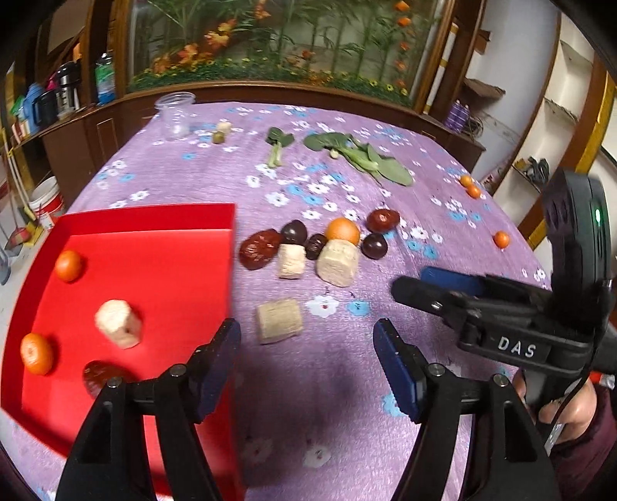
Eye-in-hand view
Prompt: farther from camera: the red tray at x=154, y=219 or the pale cut chunk at x=278, y=320?
Response: The red tray is the more distant one.

Prompt: the depth at the purple flowered cloth at x=308, y=385, in millimeters?
Response: The depth is 152 mm.

Prompt: Tell me which of the surface at x=212, y=332 and the surface at x=302, y=100 sits nearer to the lens.
Response: The surface at x=212, y=332 is the nearer one.

Prompt: Report the depth value at the surface at x=304, y=171. Report lengths in millimeters.
Response: About 332 mm from the camera.

Prompt: What's the depth of the surface at x=168, y=143 in this frame, in millimeters?
Response: I'd say 351 mm.

